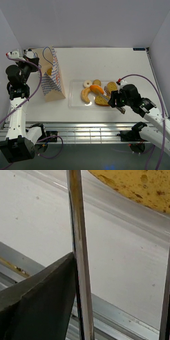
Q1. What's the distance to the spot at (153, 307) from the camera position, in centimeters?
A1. 26.7 centimeters

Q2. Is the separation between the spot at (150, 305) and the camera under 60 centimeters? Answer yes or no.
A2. Yes

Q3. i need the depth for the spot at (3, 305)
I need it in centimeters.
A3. 8.4 centimeters

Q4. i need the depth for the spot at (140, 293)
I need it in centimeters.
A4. 27.1 centimeters

